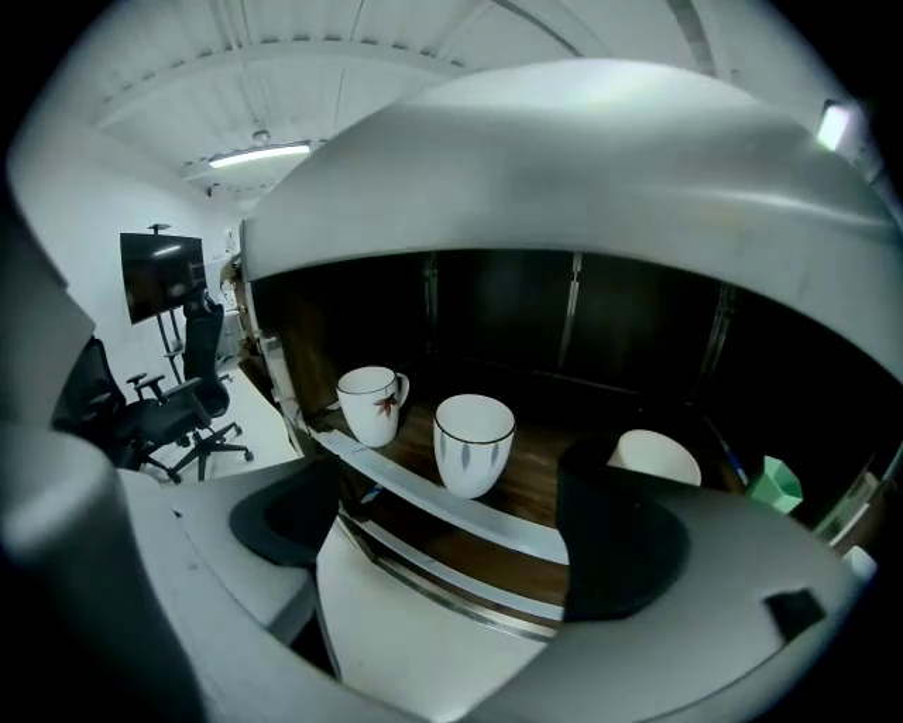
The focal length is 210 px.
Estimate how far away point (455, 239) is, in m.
0.073
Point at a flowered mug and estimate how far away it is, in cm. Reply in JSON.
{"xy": [371, 404], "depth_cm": 23.8}
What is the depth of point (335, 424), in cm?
31.5
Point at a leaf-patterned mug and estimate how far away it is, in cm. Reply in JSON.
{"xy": [473, 444], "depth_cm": 16.8}
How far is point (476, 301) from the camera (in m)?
0.538
